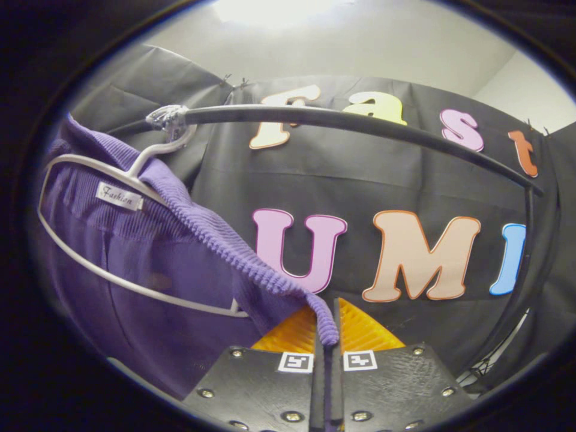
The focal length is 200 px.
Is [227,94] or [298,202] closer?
[298,202]

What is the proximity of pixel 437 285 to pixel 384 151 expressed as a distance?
0.495 meters

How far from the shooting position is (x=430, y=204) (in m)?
0.427

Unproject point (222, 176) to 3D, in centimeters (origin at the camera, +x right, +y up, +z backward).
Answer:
(-25.3, 16.8, -68.1)

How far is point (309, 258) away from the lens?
1.751ft

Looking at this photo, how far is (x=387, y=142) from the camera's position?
500mm

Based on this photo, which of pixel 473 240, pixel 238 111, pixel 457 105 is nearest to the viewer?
pixel 238 111

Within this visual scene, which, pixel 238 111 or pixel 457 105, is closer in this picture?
pixel 238 111

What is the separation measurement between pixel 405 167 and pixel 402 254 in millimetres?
287

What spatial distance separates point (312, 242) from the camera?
0.533m

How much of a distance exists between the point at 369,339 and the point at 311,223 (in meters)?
0.467

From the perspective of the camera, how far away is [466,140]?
40.5 centimetres

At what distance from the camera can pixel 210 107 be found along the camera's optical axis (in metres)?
0.145

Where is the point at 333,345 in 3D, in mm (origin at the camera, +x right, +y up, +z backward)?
(19, -74, -73)

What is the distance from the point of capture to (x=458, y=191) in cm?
39.9

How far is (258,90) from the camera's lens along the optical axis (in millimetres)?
795

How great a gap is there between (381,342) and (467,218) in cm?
56.2

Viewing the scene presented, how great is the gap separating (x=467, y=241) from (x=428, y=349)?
0.557m

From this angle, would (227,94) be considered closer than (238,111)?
No

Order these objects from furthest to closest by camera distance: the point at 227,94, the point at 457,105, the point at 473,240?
the point at 227,94
the point at 457,105
the point at 473,240

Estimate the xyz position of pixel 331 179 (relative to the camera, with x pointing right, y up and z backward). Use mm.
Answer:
(123, 121, -533)

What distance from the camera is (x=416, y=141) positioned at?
5.12 inches

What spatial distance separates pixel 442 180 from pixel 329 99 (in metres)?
0.542
